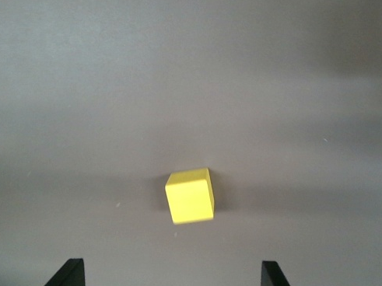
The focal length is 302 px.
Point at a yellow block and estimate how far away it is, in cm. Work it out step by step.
Location: (191, 197)
Opposite edges: (185, 171), (194, 221)
Size in pixels = √((194 − 185)² + (221 − 171)²) = 51 px
Actual size ≈ 6.5 cm
Distance = focal length × actual size / size in pixels = 302 × 6.5 / 51 = 38.5 cm
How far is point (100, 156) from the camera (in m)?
0.40
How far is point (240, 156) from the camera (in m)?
0.39
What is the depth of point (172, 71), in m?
0.36
